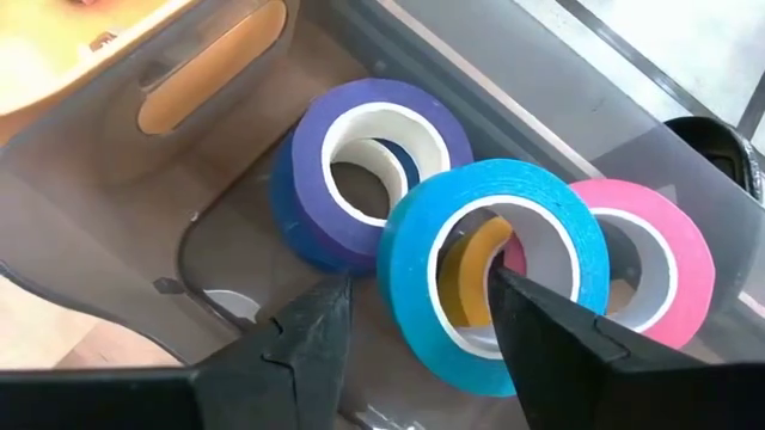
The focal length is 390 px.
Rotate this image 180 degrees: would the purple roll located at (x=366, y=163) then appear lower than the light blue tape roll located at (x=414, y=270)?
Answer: yes
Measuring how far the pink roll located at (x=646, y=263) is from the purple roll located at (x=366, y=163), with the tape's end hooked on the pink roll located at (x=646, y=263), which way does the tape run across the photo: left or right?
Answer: left
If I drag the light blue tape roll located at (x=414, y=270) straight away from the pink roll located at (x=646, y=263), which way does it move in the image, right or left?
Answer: left
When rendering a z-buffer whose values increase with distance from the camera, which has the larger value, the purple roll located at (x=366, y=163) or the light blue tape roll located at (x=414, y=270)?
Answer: the purple roll
